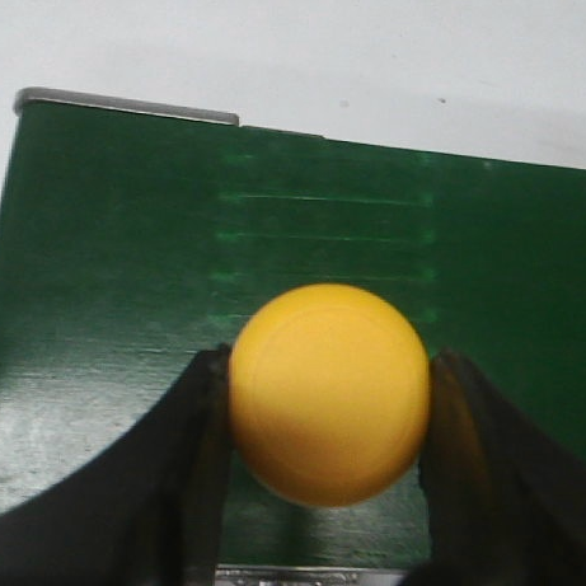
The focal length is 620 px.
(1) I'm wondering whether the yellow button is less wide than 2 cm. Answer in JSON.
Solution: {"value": false}
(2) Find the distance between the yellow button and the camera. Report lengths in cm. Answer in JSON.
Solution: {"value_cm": 11.1}
